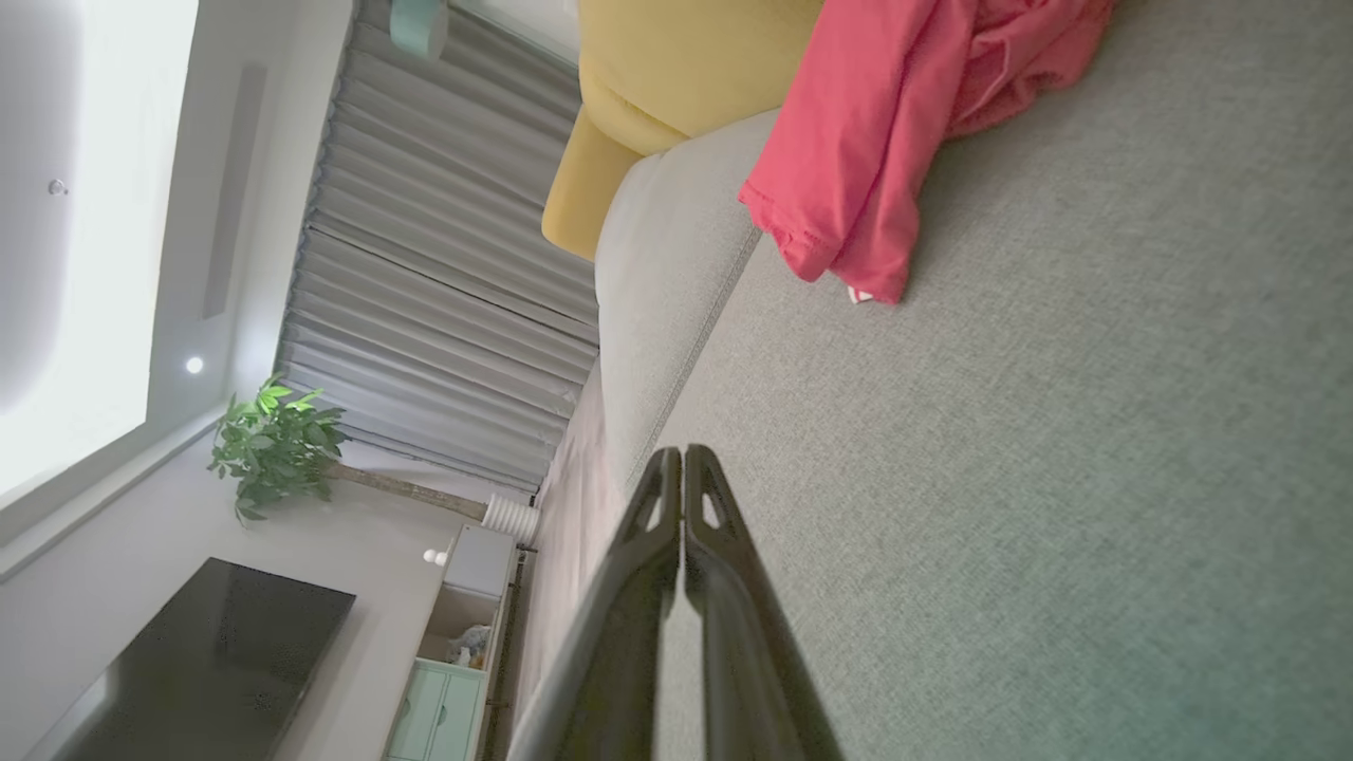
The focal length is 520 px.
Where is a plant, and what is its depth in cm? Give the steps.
Position in the image: (275, 443)
Edge pixels: (258, 519), (293, 390)
Size in the image = √((293 - 258)² + (519 - 390)²) = 134 px
True size ≈ 78.0 cm
Distance from the camera = focal length × true size / size in the image = 520 × 78.0 / 134 = 302.7 cm
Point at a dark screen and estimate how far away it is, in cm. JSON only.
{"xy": [200, 655], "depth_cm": 208.5}
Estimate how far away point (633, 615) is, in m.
0.069
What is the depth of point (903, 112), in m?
0.181
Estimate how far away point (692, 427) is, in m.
0.374
